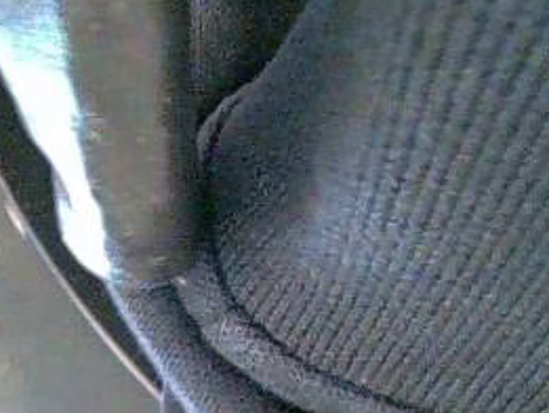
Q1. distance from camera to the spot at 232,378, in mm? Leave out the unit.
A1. 90

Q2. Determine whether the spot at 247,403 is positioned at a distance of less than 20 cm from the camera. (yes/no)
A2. Yes

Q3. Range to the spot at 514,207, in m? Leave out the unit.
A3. 0.068

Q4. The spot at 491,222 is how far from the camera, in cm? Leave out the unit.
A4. 6.9

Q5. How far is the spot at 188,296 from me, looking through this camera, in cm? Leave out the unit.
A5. 9.1

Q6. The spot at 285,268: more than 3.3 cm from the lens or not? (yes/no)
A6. Yes

